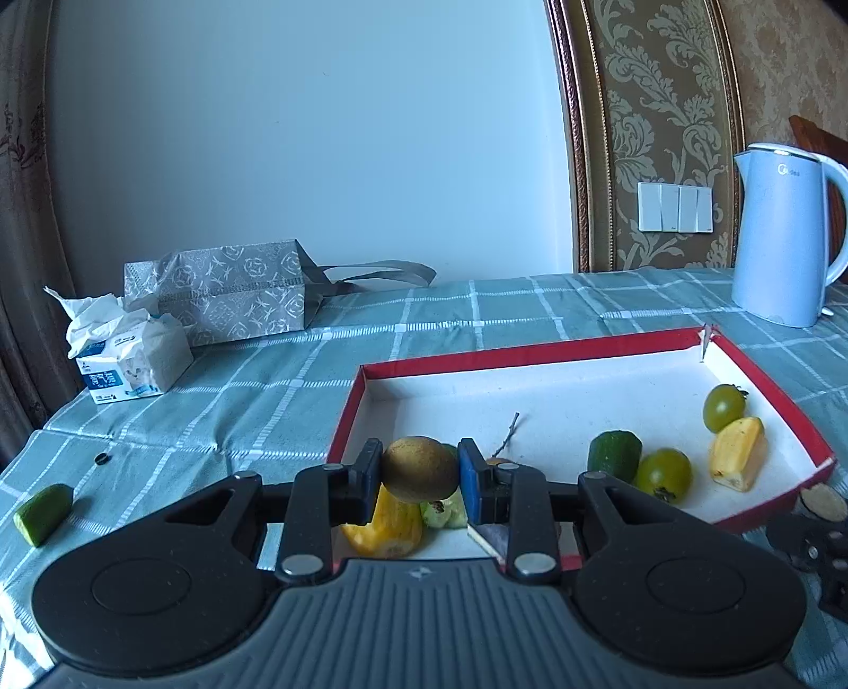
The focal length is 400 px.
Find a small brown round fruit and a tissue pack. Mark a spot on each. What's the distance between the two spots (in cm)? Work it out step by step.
Small brown round fruit: at (419, 469), depth ≈ 13.2 cm
Tissue pack: at (139, 362), depth ≈ 36.6 cm
Gap in the image plane ≈ 31.7 cm
Depth gap = 36.6 − 13.2 = 23.4 cm
Distance = √(gap in the image plane² + depth gap²) = √(31.7² + 23.4²) = 39.4 cm
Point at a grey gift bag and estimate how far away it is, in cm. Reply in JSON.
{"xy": [252, 290], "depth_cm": 48.8}
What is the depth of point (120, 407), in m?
0.378
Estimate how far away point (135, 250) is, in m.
0.758
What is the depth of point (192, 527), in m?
0.064
